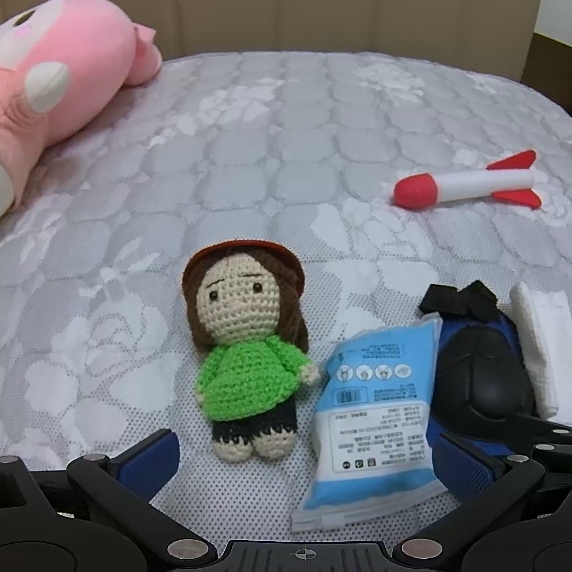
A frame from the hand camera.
Question: length the crocheted doll please
Answer: close to 128 mm

Question: Check whether the width of the crocheted doll is under 40 mm. True or false?
Answer: false

Question: Estimate the distance from the camera to the red-and-white toy rocket.
Answer: It's about 349 mm away.

